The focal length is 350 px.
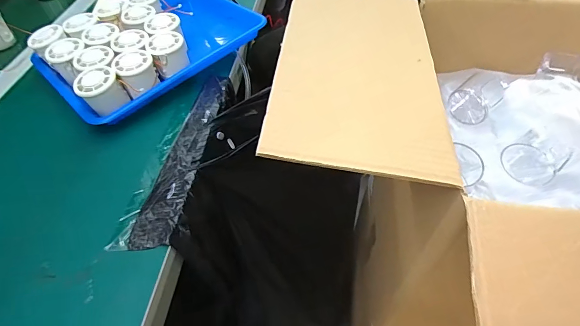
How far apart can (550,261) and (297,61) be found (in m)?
0.292

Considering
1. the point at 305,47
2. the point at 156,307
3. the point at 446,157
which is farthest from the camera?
the point at 305,47

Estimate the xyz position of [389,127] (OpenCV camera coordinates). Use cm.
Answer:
(9.6, -3.4, 33.5)

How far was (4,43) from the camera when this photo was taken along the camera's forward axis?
2.201 feet

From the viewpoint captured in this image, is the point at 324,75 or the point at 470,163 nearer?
the point at 324,75

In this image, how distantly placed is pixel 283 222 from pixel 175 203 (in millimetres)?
237

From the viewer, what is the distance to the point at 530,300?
240 mm

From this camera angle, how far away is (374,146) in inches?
12.39

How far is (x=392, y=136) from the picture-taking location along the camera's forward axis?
0.326m

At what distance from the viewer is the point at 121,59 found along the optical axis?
513 mm

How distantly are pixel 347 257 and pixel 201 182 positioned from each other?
16.61 inches

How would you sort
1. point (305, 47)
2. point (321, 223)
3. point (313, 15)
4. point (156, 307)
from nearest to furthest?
point (156, 307) → point (305, 47) → point (313, 15) → point (321, 223)

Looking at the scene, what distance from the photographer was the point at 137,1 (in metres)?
0.625

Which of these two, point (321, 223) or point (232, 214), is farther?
point (321, 223)

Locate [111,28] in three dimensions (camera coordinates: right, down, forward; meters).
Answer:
(-0.296, -0.223, 0.573)

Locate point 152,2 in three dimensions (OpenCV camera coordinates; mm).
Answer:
(-254, -296, 637)

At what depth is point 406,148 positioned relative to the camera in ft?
1.026

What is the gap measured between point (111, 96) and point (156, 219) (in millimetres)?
226

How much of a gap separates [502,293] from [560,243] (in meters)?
0.062

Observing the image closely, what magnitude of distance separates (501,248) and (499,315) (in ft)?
0.156

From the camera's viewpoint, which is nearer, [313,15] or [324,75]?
[324,75]

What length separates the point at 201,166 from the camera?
0.459 meters

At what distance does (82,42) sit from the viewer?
0.550 m
